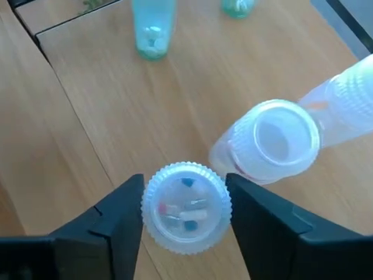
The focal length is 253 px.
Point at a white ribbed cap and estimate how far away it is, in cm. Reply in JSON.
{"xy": [185, 208], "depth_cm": 8.8}
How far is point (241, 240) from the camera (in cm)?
9.0
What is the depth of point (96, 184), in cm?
29.0
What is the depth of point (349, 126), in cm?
12.4
